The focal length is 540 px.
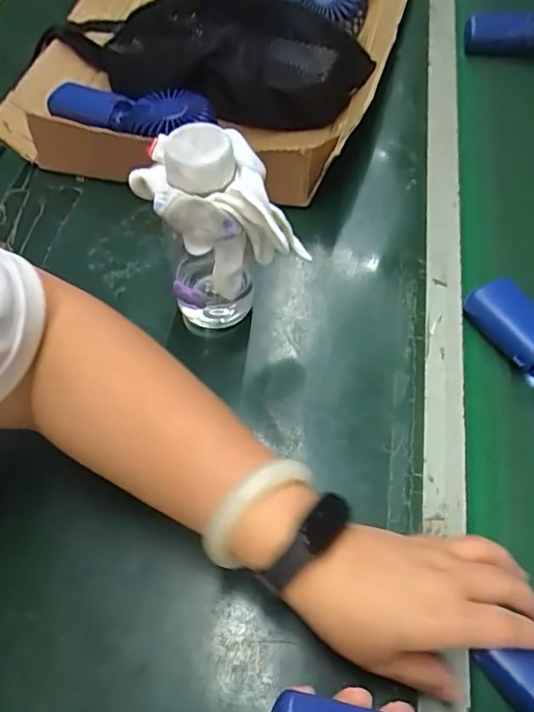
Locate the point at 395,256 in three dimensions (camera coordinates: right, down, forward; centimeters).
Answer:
(11.2, -8.1, 49.7)

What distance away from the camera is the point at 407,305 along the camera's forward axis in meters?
0.469

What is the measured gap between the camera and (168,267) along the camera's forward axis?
1.632 ft

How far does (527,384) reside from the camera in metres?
0.445

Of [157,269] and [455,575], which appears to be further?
[157,269]

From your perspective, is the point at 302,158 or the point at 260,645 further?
the point at 302,158

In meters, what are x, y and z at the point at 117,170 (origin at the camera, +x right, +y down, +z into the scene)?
(-0.140, -0.165, 0.531)

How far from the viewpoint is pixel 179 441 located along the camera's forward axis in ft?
0.954

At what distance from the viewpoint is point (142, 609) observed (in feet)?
1.056

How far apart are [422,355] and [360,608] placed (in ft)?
0.777

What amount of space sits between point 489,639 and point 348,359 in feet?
0.754

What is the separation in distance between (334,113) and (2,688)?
580mm

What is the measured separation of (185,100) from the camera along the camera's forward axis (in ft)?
1.783

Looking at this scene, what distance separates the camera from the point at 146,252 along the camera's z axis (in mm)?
504

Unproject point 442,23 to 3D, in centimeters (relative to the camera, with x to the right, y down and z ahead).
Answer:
(21.6, -40.0, 75.4)

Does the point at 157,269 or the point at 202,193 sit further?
the point at 157,269

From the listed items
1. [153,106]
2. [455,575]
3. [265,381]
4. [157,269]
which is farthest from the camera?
[153,106]

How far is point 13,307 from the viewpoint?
11.20 inches

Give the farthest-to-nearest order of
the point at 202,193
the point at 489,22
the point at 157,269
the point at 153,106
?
the point at 489,22, the point at 153,106, the point at 157,269, the point at 202,193

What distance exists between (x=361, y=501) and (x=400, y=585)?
10.6 cm

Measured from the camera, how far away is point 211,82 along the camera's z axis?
0.563 m

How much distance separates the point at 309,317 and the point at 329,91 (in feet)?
0.800

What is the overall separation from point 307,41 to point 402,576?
49.9 centimetres
